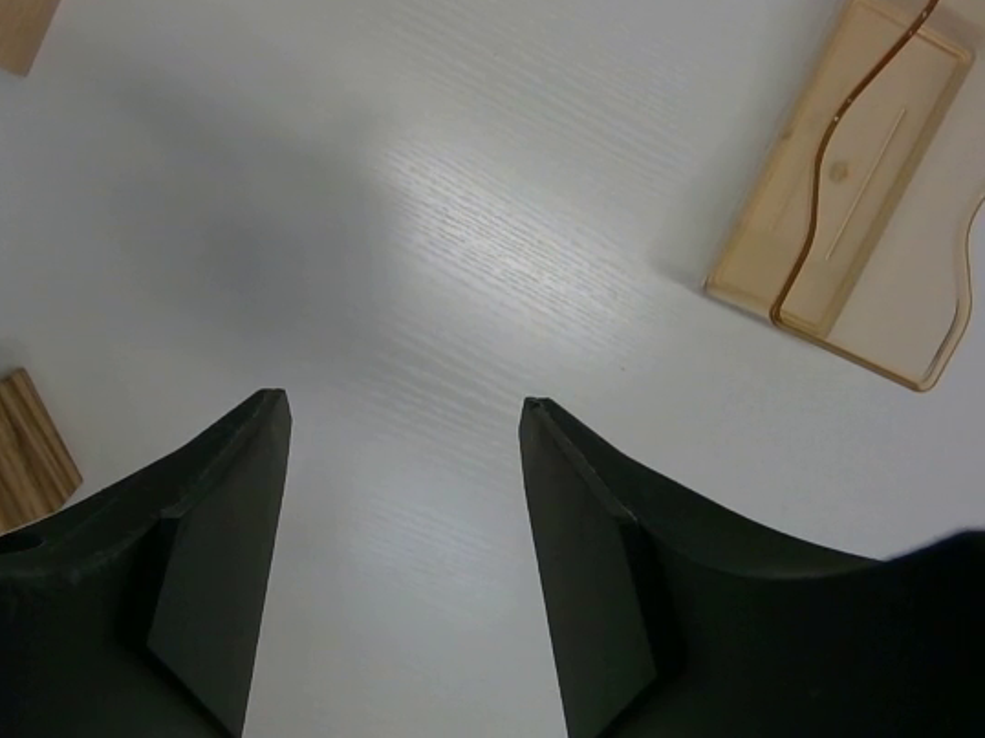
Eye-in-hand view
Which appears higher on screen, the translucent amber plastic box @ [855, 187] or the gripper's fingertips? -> The translucent amber plastic box @ [855, 187] is higher in the picture.
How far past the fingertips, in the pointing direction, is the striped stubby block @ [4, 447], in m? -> 0.070 m forward.
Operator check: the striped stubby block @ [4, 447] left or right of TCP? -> Confirmed: left.
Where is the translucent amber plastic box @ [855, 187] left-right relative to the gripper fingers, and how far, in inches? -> Roughly 8.4 in to the right for the translucent amber plastic box @ [855, 187].
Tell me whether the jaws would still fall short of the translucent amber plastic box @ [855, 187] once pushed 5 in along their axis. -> yep
